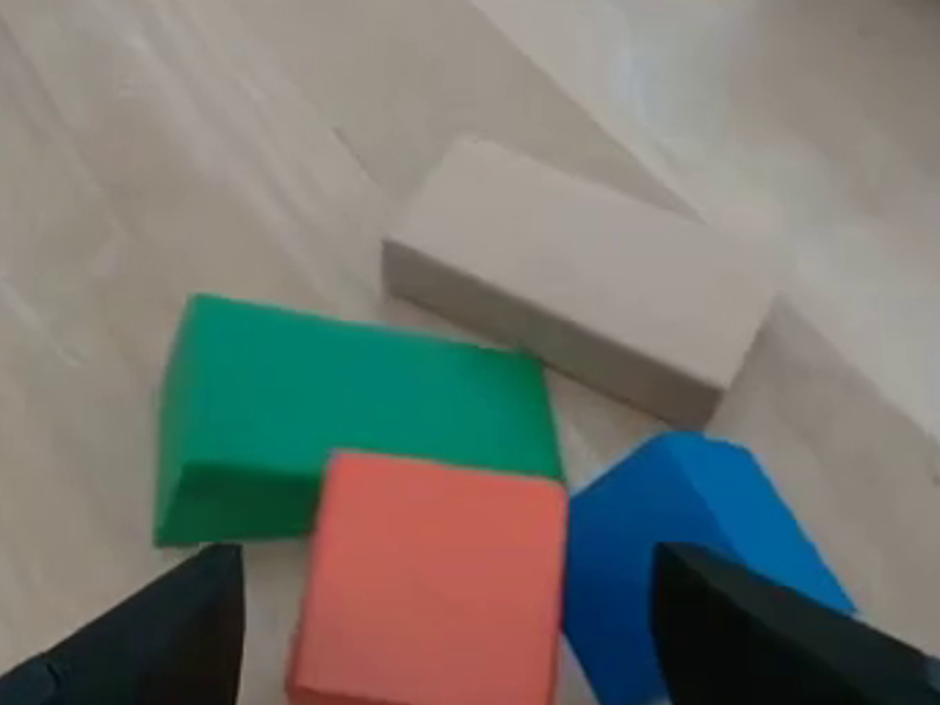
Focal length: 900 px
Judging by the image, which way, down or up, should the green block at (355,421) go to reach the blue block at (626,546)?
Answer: down
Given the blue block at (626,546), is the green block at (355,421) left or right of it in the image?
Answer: left
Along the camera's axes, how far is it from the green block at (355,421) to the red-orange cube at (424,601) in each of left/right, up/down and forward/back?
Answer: right: 0.8 centimeters / down: 2.1 centimeters / back: 2.8 centimeters
